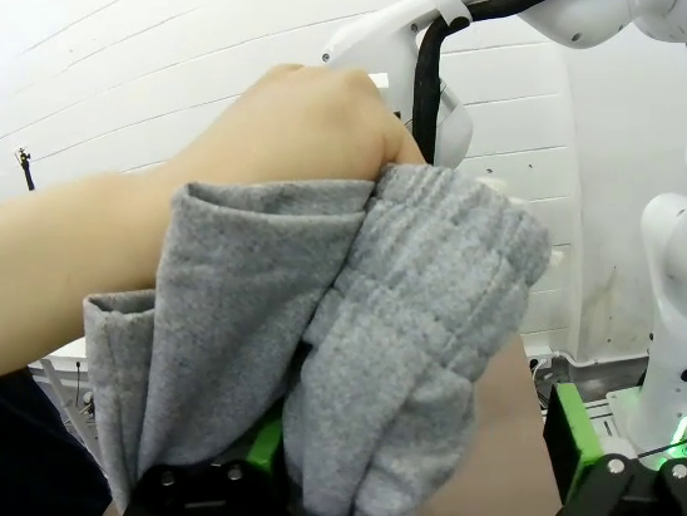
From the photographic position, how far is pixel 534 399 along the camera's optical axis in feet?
1.96

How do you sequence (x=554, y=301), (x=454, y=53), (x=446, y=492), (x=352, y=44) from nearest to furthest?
(x=352, y=44), (x=446, y=492), (x=454, y=53), (x=554, y=301)

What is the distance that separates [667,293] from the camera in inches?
19.81

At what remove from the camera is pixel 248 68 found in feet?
5.28

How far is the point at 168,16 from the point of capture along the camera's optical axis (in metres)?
1.57

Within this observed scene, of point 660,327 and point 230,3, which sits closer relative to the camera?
point 660,327

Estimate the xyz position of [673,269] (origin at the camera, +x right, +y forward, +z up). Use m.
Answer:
(0.423, 0.471, -0.017)

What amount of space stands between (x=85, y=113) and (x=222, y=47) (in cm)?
75.3

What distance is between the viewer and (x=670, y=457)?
516 mm

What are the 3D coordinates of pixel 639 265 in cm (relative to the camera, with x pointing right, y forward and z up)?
(123.0, 160.1, -3.7)

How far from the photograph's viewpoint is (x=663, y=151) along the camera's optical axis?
1422mm

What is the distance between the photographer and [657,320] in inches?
21.09

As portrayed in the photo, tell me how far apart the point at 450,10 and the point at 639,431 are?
0.68 m

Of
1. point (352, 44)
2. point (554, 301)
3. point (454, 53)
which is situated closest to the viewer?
point (352, 44)

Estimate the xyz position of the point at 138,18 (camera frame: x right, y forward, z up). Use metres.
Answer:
(-0.864, 1.581, 1.001)

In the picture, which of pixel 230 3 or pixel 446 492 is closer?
pixel 446 492

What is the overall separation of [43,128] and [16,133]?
22.4cm

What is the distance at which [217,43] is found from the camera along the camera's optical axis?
1588 millimetres

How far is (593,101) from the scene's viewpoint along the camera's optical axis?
1.42 metres

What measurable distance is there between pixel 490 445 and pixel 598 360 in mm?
1594

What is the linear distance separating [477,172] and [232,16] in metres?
1.11

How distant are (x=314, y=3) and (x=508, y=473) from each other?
159.5 centimetres

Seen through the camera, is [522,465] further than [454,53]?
No
